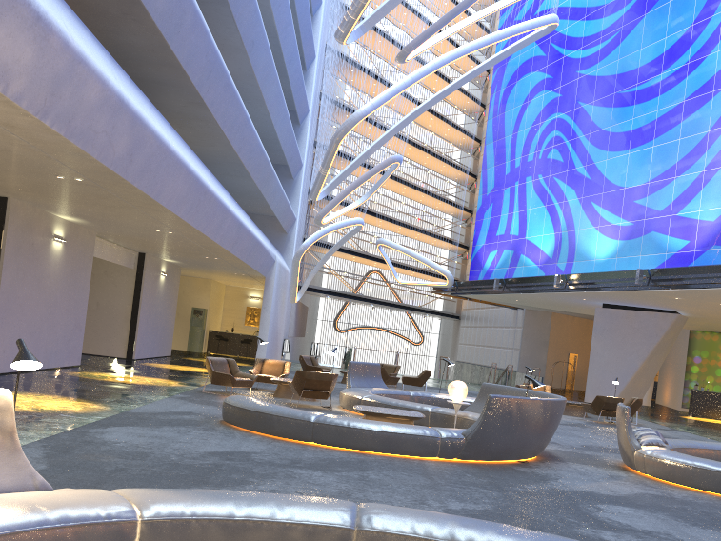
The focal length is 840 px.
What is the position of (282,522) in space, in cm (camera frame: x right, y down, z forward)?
(-49, 159, 523)

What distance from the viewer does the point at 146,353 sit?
28483 mm

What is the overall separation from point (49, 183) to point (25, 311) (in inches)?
187

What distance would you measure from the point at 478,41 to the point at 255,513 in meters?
23.1

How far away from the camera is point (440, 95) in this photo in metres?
28.9

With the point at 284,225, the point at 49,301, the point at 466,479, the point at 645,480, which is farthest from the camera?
the point at 284,225

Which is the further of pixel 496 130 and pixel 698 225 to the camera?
pixel 496 130

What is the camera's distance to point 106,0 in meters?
14.8

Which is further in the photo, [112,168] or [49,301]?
[49,301]

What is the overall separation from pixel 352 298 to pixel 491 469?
38.2m

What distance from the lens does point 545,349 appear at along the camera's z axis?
153 ft

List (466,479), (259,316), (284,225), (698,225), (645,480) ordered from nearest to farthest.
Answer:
(466,479) < (645,480) < (698,225) < (284,225) < (259,316)

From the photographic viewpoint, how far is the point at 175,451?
31.5 feet

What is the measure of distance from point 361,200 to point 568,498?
23813 mm

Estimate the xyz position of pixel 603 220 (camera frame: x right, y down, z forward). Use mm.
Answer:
(9127, -1869, 31722)

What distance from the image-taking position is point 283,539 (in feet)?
17.1

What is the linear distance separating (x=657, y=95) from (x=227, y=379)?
19.7m

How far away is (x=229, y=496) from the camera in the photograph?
213 inches

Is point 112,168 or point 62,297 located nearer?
point 112,168

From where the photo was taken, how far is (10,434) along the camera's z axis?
16.7ft

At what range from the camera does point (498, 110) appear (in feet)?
138

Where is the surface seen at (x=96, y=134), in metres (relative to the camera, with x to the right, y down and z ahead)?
(-3.30, -1.69, 10.81)

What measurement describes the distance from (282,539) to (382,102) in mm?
20764
